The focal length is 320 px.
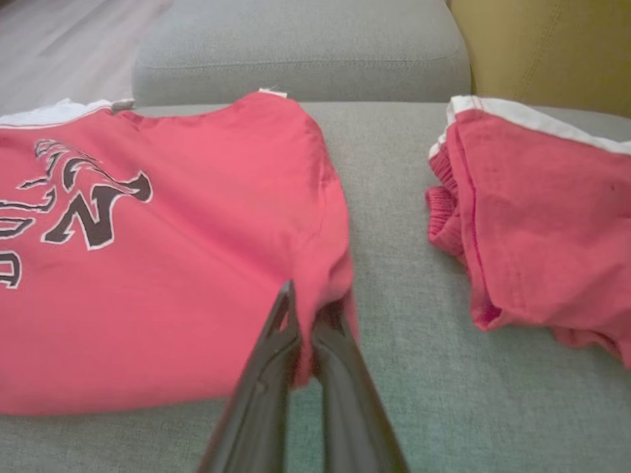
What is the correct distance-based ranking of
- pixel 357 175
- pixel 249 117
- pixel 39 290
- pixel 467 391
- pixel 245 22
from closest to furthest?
1. pixel 467 391
2. pixel 39 290
3. pixel 357 175
4. pixel 249 117
5. pixel 245 22

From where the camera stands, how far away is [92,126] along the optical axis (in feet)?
0.97

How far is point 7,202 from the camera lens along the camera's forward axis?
243mm

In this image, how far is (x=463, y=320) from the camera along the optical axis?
184 mm

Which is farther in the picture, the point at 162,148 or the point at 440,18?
the point at 440,18

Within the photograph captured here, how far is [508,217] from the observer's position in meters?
0.17

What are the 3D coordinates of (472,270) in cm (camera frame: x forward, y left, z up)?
(16.2, -7.7, -1.7)

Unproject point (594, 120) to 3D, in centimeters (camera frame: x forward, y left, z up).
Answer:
(34.4, -28.7, 11.9)

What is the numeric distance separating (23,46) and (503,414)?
7.410 ft

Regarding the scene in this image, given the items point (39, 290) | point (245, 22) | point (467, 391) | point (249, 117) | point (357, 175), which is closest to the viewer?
point (467, 391)

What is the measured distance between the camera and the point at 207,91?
1.709 ft

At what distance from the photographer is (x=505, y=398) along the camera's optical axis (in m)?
0.16

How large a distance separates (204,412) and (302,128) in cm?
21.1

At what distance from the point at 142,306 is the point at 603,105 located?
1.963 ft

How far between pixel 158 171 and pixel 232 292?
120 millimetres

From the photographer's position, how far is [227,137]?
0.28m

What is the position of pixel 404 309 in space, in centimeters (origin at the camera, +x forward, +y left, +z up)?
(18.8, -5.2, -4.3)

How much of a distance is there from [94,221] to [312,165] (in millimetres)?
153

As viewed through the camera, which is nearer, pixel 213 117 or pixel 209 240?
pixel 209 240

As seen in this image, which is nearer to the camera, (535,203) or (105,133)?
(535,203)

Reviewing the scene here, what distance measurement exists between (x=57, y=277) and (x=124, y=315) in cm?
6.1

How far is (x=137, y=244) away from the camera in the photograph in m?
0.20

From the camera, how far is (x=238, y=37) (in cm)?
52.0
